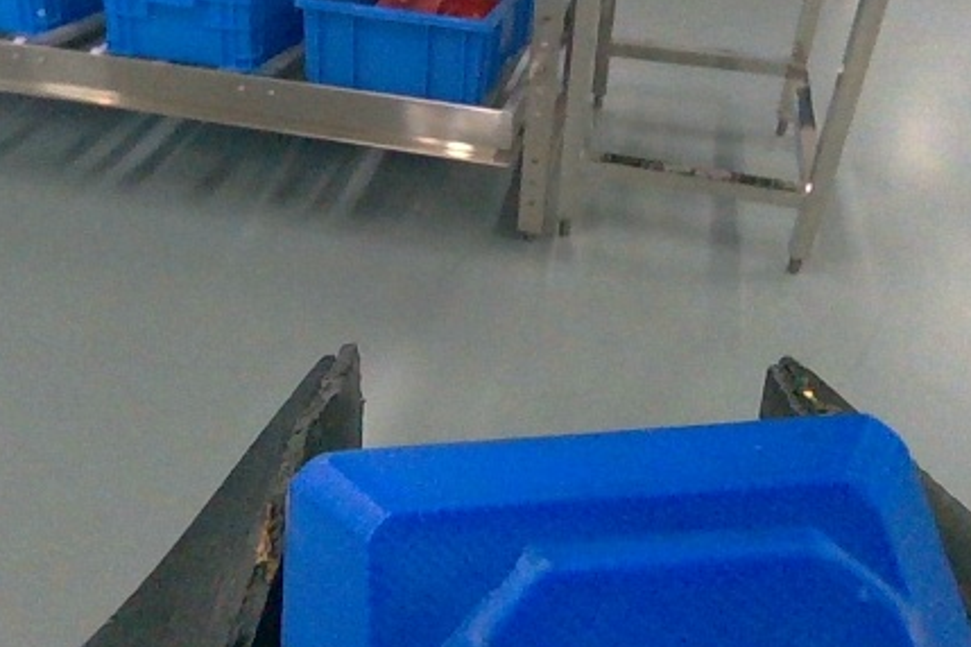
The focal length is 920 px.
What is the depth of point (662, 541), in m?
0.060
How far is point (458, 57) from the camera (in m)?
1.559
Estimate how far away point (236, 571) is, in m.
0.067
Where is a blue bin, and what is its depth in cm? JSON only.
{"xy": [743, 568], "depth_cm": 5.9}
